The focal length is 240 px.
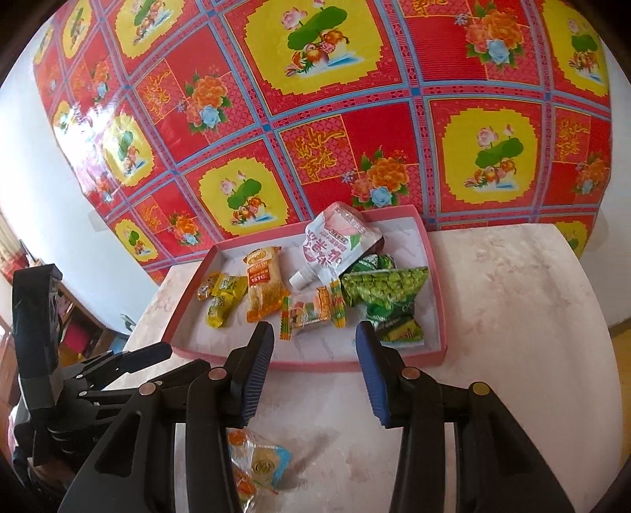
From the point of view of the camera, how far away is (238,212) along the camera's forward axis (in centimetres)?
29.9

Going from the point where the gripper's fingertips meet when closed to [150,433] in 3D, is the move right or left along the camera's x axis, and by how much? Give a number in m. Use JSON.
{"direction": "left", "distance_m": 0.049}

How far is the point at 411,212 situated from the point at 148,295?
2.435 ft

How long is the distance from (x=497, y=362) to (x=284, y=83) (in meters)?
0.29

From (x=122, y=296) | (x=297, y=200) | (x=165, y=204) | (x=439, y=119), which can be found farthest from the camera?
(x=122, y=296)

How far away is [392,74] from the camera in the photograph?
0.498 ft

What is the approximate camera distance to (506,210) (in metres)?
0.21

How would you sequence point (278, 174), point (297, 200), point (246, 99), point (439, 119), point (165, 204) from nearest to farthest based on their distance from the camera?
point (439, 119) < point (246, 99) < point (278, 174) < point (297, 200) < point (165, 204)

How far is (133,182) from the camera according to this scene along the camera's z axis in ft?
0.92

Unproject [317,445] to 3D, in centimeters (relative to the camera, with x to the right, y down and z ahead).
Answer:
(0.1, 13.0, 13.9)

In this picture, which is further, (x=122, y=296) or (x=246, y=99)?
(x=122, y=296)

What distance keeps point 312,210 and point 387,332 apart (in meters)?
0.17

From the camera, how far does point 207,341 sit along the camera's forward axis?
244 mm

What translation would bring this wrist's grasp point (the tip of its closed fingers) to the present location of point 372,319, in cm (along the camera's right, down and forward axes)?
(3.9, 0.2, 3.6)

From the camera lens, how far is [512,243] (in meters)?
0.20

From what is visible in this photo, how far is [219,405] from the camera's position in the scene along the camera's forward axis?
6.3cm

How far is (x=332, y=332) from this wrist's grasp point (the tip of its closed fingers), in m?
0.08

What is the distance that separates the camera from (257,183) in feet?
0.86

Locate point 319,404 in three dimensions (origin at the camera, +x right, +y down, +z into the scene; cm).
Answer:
(0.2, 10.6, 16.3)

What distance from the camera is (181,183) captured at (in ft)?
0.90

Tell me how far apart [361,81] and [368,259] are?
0.526 ft

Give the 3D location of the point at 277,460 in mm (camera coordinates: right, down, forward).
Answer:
(-24, 123, 115)

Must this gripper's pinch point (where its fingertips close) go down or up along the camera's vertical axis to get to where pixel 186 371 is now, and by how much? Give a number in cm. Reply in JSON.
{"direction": "down", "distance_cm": 3.8}

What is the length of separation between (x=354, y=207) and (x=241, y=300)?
0.552 feet

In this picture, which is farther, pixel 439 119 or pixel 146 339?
pixel 146 339

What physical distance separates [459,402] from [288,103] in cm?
24.8

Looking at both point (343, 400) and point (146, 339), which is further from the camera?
point (146, 339)
